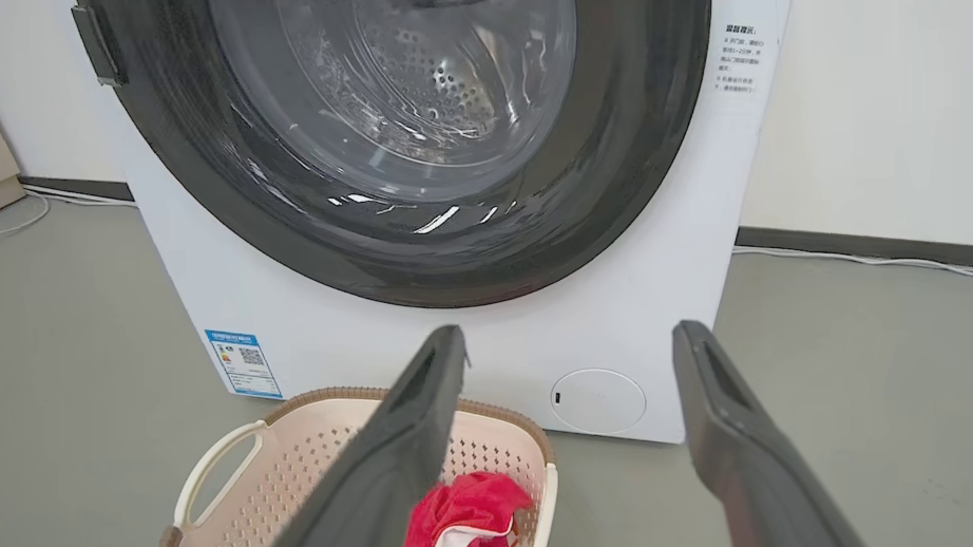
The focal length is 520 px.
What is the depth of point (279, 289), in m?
0.591
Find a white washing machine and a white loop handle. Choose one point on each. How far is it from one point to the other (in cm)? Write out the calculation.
White washing machine: at (436, 61), depth ~ 47.2 cm
White loop handle: at (258, 426), depth ~ 50.6 cm
Gap across the image ~ 38.7 cm
Depth gap = 50.6 - 47.2 = 3.4 cm
Straight-line distance = sqrt(gap across the image**2 + depth gap**2) = sqrt(38.7**2 + 3.4**2) = 38.8 cm
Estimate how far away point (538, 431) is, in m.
0.495
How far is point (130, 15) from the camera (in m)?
0.410
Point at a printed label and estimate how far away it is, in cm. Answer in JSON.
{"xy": [234, 346], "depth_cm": 66.4}
